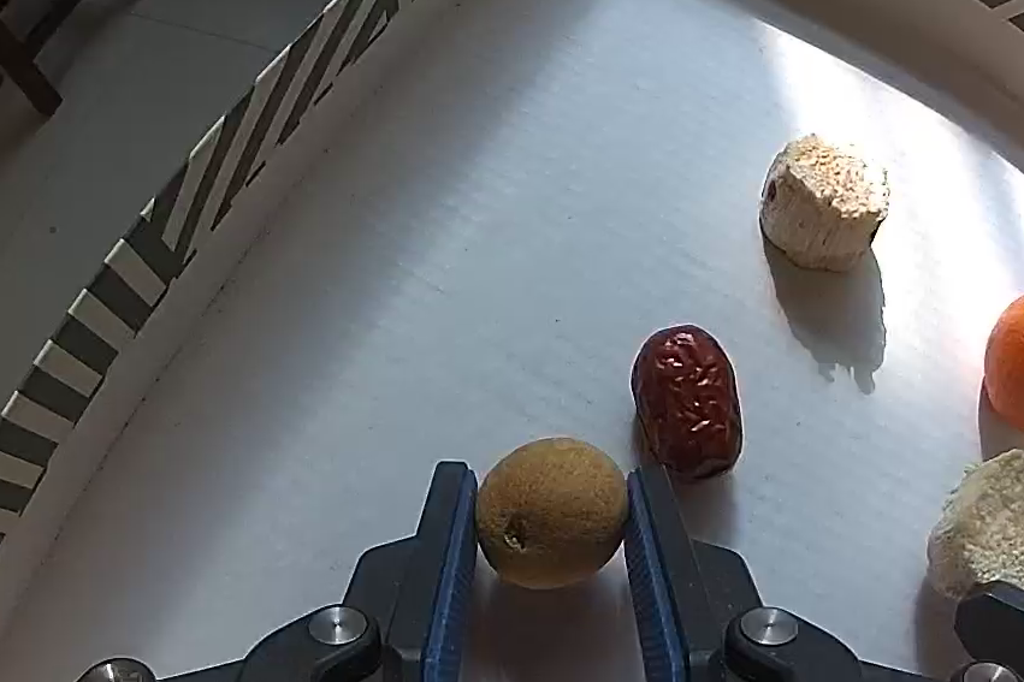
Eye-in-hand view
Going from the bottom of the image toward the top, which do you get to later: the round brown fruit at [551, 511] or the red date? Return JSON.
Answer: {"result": "the red date"}
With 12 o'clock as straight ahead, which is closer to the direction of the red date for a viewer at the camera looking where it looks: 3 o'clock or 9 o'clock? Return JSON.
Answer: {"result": "3 o'clock"}
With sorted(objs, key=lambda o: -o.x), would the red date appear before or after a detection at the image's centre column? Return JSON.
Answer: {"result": "before"}
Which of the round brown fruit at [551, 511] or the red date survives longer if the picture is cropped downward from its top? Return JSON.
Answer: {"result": "the round brown fruit"}
